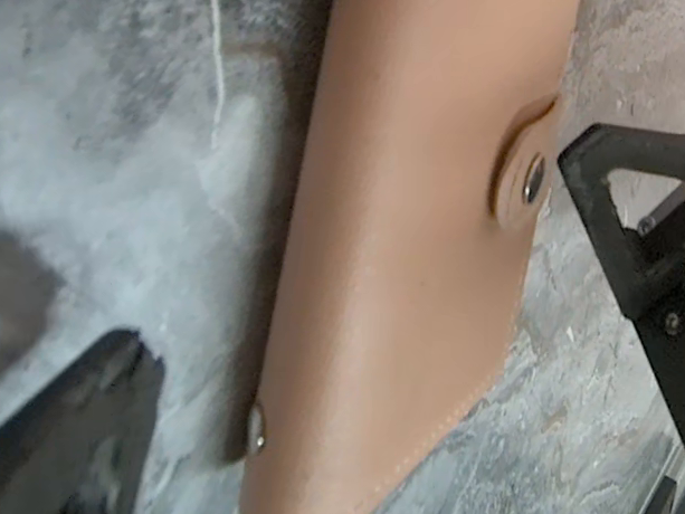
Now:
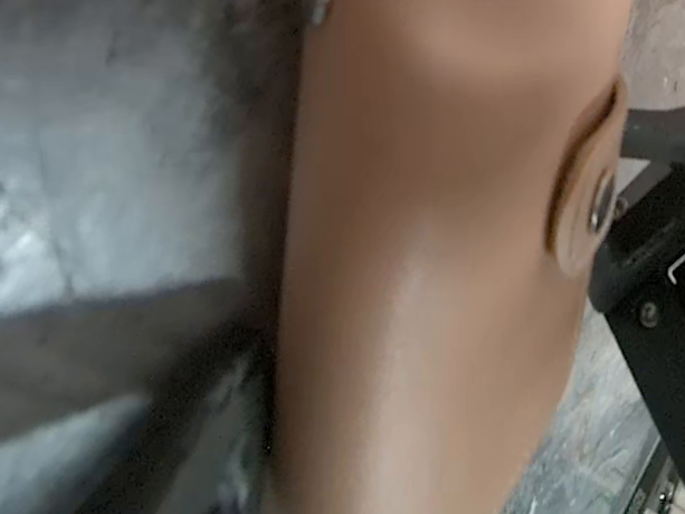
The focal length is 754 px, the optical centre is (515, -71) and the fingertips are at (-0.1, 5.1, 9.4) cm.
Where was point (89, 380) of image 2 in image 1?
[11, 331]
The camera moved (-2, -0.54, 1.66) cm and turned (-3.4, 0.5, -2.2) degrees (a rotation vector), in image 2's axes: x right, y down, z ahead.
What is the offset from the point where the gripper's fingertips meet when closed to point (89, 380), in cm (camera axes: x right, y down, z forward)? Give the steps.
Same point in image 1: (11, 331)
Lens distortion: small
Corrected for the turn = (11, 331) rotated by (3.4, -0.5, 2.2) degrees = (2, 258)
Disparity in y = 258 - 380 = -122 px
Pixels from centre = 258 - (-71) = 329 px
Depth = (focal length * move down - pixels from centre * move ahead) / disparity = (754 * (-0.54) - 329 * 1.66) / (-122) = (-407.16 - 546.14) / (-122) = -953.3 / (-122) = 7.8 cm
Right of the camera ≈ -4.4 cm
Down from the camera ≈ 4.4 cm
Offset = (right, down, depth) - fingertips = (-4.4, 4.4, 7.8) - (-0.1, 5.1, 9.4) = (-4.3, -0.7, -1.6) cm
Would closing now pinch that exact spot? maybe
